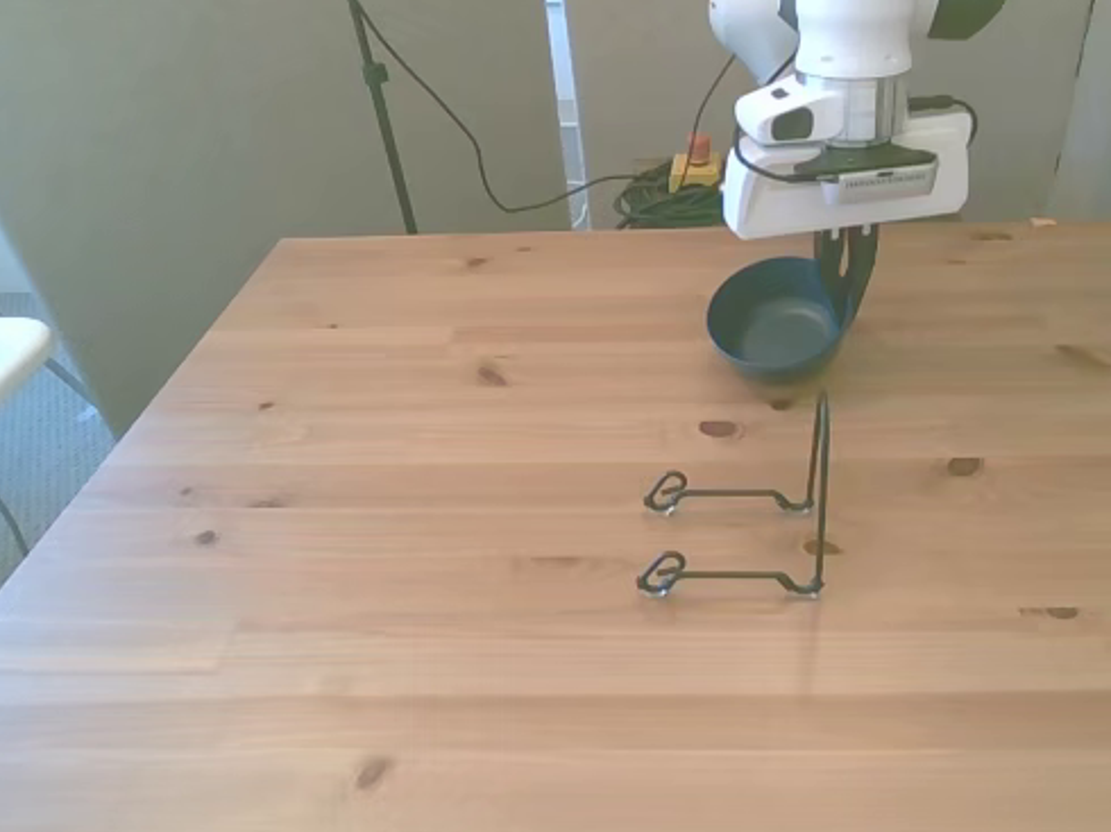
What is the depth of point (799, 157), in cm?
66.7
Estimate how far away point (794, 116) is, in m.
0.65
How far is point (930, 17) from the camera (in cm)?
69.6
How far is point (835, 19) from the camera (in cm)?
62.0
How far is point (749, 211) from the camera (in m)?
0.69
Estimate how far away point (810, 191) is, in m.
0.69
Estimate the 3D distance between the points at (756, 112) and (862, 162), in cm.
9.6
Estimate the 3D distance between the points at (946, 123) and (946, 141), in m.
0.01
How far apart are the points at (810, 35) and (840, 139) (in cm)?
7.8
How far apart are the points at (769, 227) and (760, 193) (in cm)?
3.0
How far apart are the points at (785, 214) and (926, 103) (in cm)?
13.9
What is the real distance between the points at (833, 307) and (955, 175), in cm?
14.5
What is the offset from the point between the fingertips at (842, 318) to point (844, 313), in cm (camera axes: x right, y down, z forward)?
-0.1, -0.4, -1.5
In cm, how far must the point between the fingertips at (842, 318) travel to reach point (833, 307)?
2.3
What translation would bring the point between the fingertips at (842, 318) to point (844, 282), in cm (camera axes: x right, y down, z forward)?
-0.3, -3.1, -2.9
